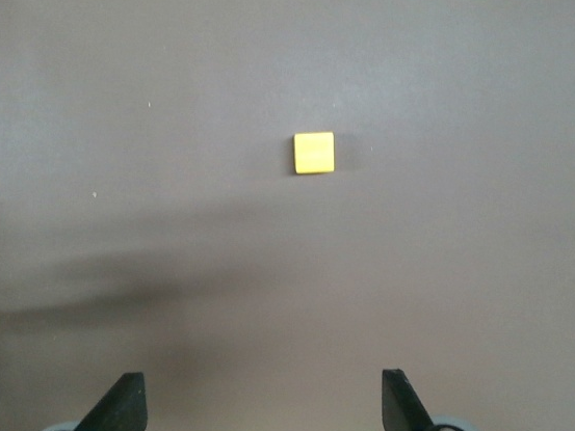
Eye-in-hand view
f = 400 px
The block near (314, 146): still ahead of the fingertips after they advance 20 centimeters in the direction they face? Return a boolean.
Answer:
True
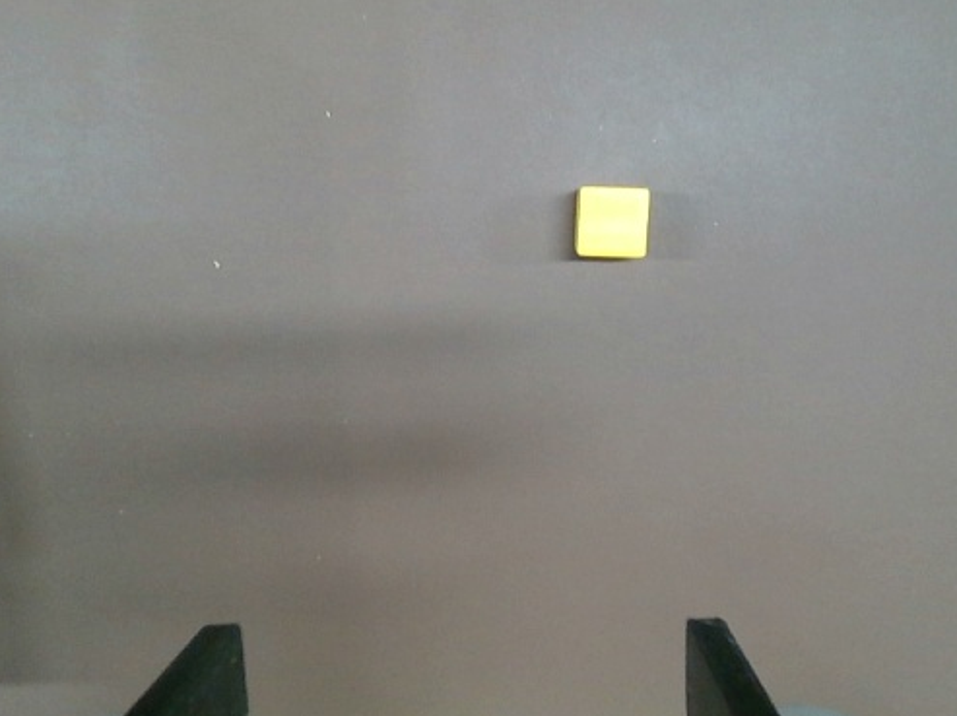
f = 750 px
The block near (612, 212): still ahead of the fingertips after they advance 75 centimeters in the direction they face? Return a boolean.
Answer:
False
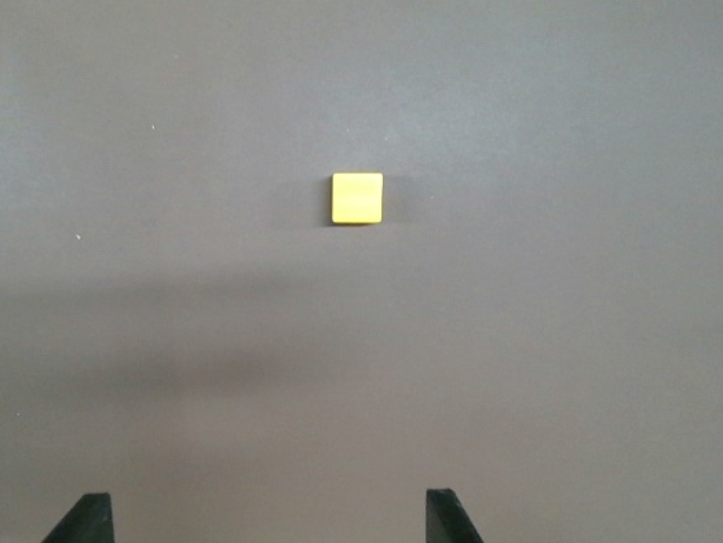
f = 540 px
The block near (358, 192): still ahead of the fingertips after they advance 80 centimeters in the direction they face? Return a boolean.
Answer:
False
